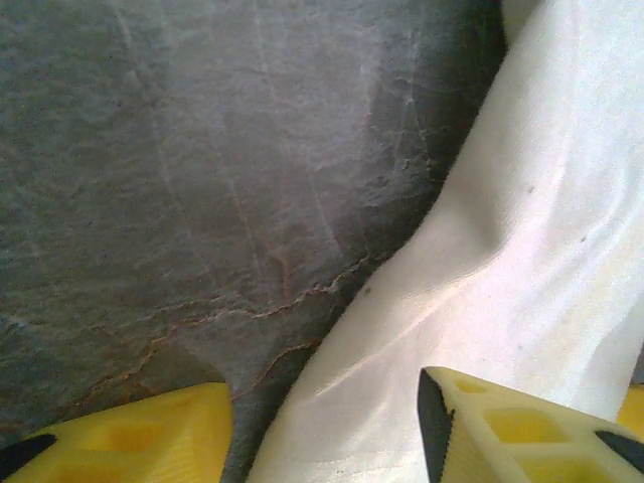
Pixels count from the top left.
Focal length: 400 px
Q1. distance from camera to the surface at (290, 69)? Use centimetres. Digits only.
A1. 7.3

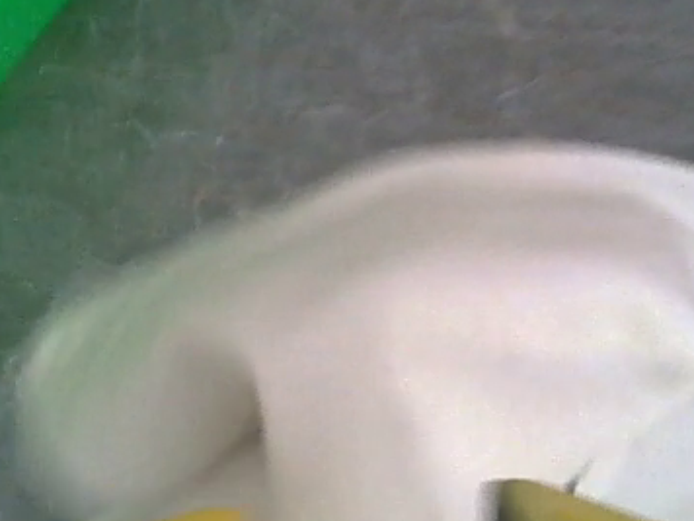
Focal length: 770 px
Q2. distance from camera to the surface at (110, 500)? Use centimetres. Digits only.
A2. 26.2

